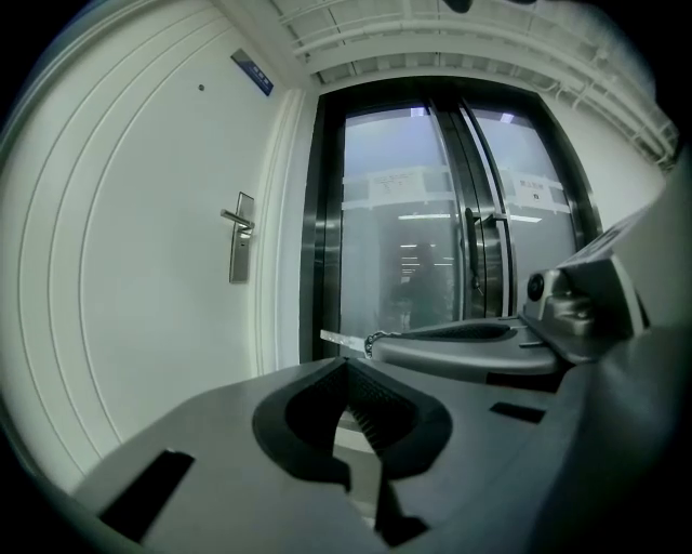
Measure how much further back the point at (212, 180) is relative to the point at (348, 368).
(A) 47.0 centimetres
(B) 28.7 centimetres
(B)
Measure how much further back the lock at (240, 238) is relative to the point at (205, 327).
(A) 11.7 centimetres
(B) 27.5 centimetres
(C) 17.9 centimetres
(D) 7.6 centimetres
(A)
Measure how much further back the point at (354, 259) is relative to the point at (201, 302).
(A) 50.3 centimetres
(B) 175.7 centimetres
(C) 76.3 centimetres
(D) 115.8 centimetres
(A)
More than 100 centimetres between the camera and the point at (229, 231)?
(A) No
(B) Yes
(A)
What distance separates the point at (307, 128) from the camera?
(A) 364.6 centimetres
(B) 80.8 centimetres
(C) 38.0 centimetres
(D) 171.6 centimetres
(B)
